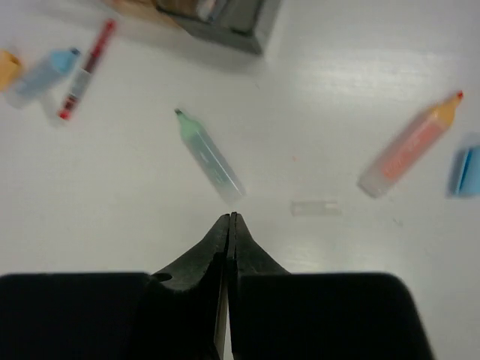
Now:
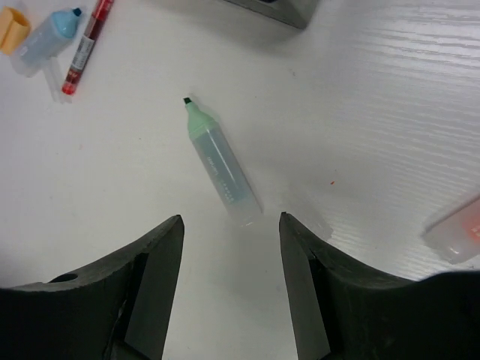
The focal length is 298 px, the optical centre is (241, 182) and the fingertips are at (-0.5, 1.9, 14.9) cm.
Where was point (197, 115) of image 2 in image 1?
[188, 122]
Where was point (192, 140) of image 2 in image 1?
[184, 142]
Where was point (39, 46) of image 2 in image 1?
[37, 81]
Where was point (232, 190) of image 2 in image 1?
[221, 174]
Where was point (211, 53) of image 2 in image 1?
[193, 78]
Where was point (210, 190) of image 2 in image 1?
[201, 180]
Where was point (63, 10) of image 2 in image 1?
[60, 50]
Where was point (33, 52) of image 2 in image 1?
[30, 86]
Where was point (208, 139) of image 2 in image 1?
[198, 139]
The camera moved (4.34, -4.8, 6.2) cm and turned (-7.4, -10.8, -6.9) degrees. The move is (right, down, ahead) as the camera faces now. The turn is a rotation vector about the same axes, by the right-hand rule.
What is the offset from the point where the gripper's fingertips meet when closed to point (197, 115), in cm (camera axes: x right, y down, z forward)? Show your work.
Match in image 1: (188, 122)
Lens distortion: small
With the camera's turn undone = (188, 122) rotated by (7.4, 10.8, 6.9) degrees = (254, 79)
Parallax in x = 254 - 197 = 57 px
Pixels from centre = 254 - 241 = 13 px
Depth = (focal length * move right - pixels from centre * move ahead) / parallax = (298 * 4.34 - 13 * 6.2) / 57 = (1293.32 - 80.6) / 57 = 1212.72 / 57 = 21.3 cm
Right of the camera = (x - centre x) * depth / focal length = (197 - 241) * 21.3 / 298 = -3.1 cm
Down from the camera = (y - centre y) * depth / focal length = (115 - 182) * 21.3 / 298 = -4.8 cm
From the fingertips = (right, down, depth) - fingertips = (-3.1, -4.8, 21.3) - (-0.5, 1.9, 14.9) = (-2.6, -6.7, 6.4) cm
Between the fingers? no
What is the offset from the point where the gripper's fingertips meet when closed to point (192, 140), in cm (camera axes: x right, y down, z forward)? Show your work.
Match in image 1: (184, 142)
Lens distortion: small
With the camera's turn undone = (184, 142) rotated by (7.4, 10.8, 6.9) degrees = (248, 100)
Parallax in x = 248 - 192 = 56 px
Pixels from centre = 248 - 241 = 7 px
Depth = (focal length * move right - pixels from centre * move ahead) / parallax = (298 * 4.34 - 7 * 6.2) / 56 = (1293.32 - 43.4) / 56 = 1249.92 / 56 = 22.3 cm
Right of the camera = (x - centre x) * depth / focal length = (192 - 241) * 22.3 / 298 = -3.7 cm
Down from the camera = (y - centre y) * depth / focal length = (140 - 182) * 22.3 / 298 = -3.1 cm
From the fingertips = (right, down, depth) - fingertips = (-3.7, -3.1, 22.3) - (-0.5, 1.9, 14.9) = (-3.2, -5.0, 7.4) cm
Between the fingers? no
